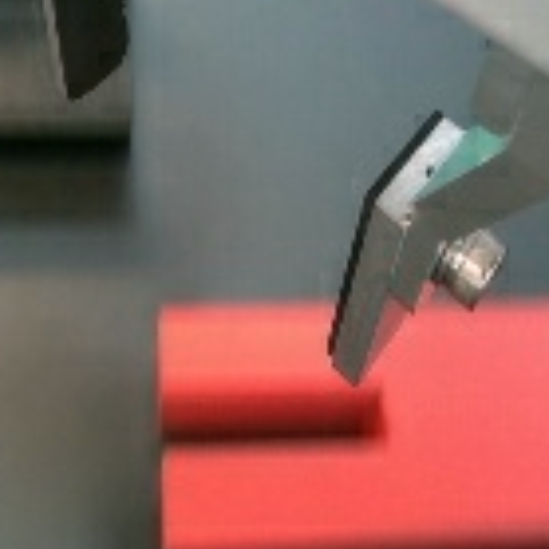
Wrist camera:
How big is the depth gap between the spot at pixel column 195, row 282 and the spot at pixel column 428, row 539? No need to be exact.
around 5cm
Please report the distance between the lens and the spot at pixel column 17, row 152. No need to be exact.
around 26cm
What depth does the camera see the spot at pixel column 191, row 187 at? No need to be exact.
around 27cm
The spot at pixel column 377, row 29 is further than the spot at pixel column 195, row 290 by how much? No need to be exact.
around 8cm
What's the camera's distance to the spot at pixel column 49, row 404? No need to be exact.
around 21cm
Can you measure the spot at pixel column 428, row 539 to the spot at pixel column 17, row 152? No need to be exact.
around 20cm
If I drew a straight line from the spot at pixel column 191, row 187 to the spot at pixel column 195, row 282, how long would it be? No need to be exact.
around 4cm
